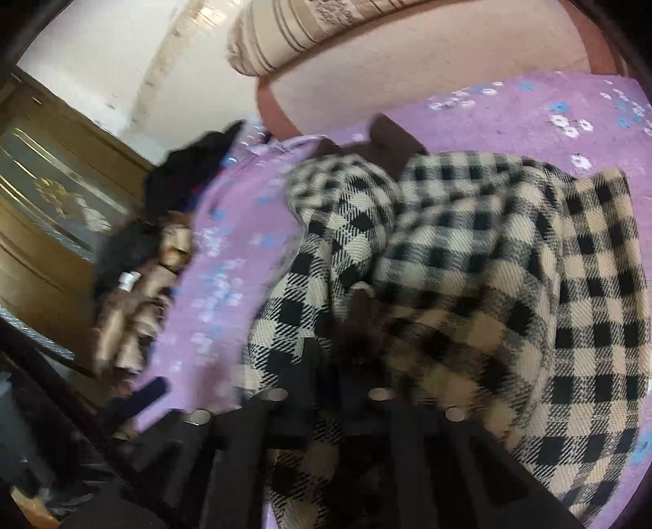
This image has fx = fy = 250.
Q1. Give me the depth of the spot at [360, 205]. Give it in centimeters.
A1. 15.6 centimeters.

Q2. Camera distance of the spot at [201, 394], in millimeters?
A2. 277 millimeters.

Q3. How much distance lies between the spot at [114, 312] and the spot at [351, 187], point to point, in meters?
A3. 0.530 meters.

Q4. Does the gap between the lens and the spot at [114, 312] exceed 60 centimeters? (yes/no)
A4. No.

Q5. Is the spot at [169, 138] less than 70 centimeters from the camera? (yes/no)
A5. No.

